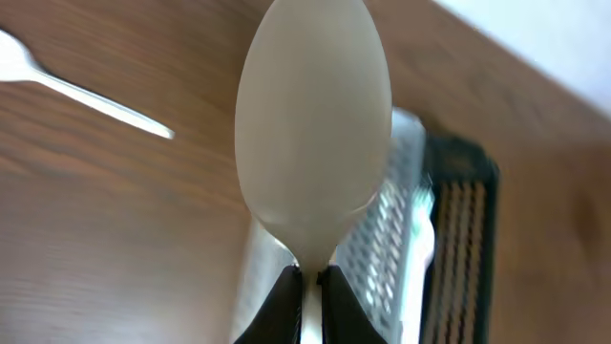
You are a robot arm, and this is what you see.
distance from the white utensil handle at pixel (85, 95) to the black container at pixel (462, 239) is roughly 40 cm
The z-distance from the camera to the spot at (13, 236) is 23 cm.
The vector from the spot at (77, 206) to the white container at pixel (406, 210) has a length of 27 cm.
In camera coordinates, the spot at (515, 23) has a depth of 45 cm.
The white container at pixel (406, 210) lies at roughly 28 cm from the camera.
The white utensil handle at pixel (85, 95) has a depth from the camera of 25 cm.
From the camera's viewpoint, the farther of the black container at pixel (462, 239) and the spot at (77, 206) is the black container at pixel (462, 239).
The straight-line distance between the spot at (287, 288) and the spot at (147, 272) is 23 cm.
